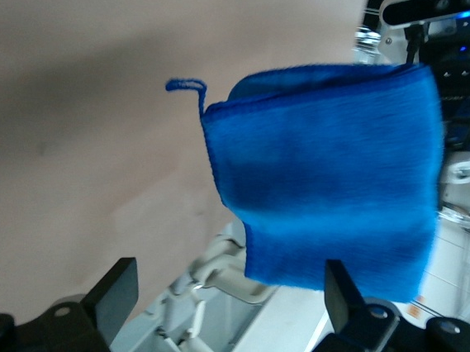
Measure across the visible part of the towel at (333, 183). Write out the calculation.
True span ≈ 11.4 cm
Endpoints: (215, 183), (437, 183)
Span in pixels = 437 − 215 = 222 px
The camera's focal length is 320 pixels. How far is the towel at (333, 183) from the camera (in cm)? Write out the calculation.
Depth = focal length × true span / span in pixels = 320 × 11.4 / 222 = 16.4 cm
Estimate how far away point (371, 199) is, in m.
0.164
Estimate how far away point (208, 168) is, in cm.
79.3
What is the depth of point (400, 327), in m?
0.102
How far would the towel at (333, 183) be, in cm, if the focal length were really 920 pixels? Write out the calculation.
Depth = focal length × true span / span in pixels = 920 × 11.4 / 222 = 47.2 cm
